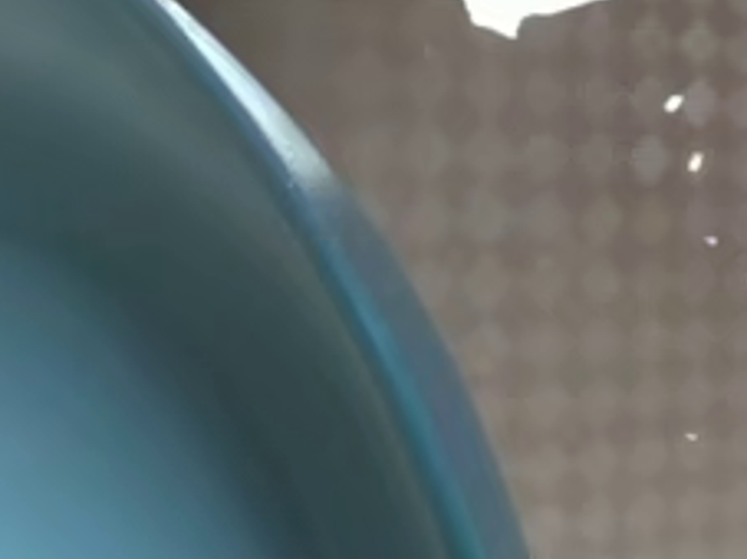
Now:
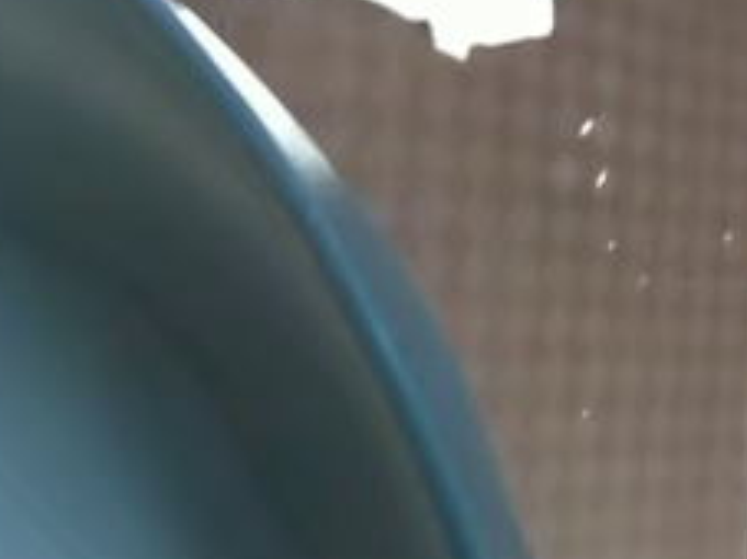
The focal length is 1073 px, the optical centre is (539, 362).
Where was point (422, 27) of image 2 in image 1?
[455, 3]
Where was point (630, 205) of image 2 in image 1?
[733, 189]
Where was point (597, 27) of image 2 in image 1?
out of view
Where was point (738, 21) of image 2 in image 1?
out of view
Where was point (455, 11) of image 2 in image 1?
out of view
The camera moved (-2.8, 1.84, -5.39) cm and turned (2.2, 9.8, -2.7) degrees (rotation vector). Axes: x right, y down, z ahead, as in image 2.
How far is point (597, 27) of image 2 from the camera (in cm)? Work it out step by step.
Match in image 1: out of view, so can't triangulate
Estimated depth: about 38.2 cm
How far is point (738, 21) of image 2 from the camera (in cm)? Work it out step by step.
Match in image 1: out of view, so can't triangulate
Estimated depth: about 42.4 cm
